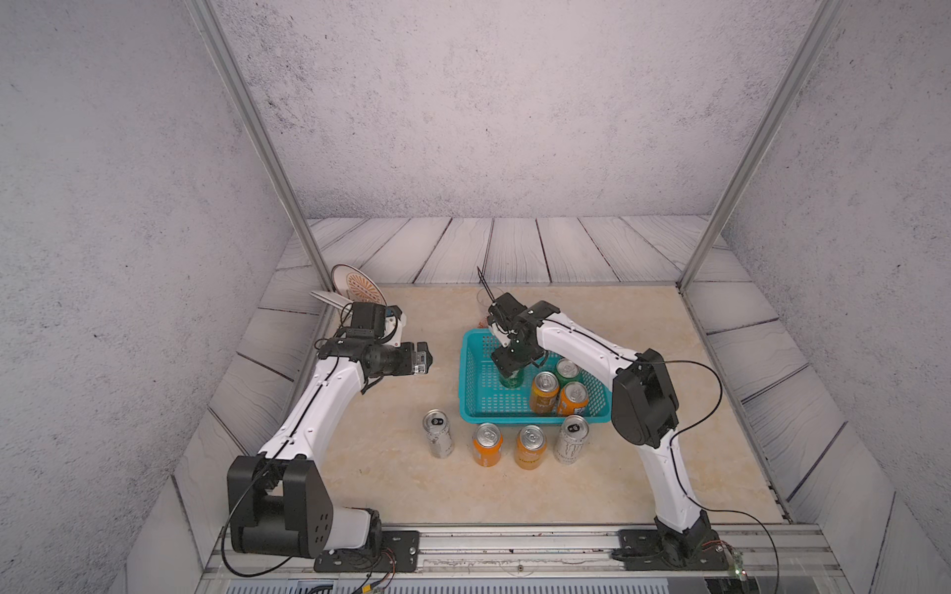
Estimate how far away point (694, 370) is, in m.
1.032
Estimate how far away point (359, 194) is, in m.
1.022
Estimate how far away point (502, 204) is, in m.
1.043
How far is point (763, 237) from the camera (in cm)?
92.2
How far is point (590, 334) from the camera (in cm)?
63.3
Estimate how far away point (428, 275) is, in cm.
124.8
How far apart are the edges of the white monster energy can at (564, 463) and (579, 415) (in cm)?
12.8
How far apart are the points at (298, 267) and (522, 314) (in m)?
0.733
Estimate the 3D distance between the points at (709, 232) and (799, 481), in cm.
66.5
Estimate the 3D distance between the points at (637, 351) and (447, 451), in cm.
48.2
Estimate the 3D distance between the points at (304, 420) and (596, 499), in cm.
63.9
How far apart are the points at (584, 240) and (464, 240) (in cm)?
36.6
